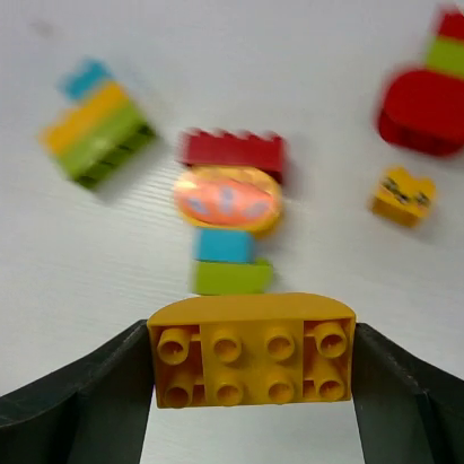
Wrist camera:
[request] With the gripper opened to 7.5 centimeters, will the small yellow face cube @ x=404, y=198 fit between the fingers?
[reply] Yes
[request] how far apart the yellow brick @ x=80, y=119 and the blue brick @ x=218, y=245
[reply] 12.2 centimeters
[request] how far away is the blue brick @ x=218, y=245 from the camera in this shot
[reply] 25.6 centimeters
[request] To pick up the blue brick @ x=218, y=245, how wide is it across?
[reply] 1.8 centimeters
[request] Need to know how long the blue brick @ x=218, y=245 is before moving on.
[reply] 3.2 centimeters
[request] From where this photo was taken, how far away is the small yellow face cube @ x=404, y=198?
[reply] 24.5 centimeters
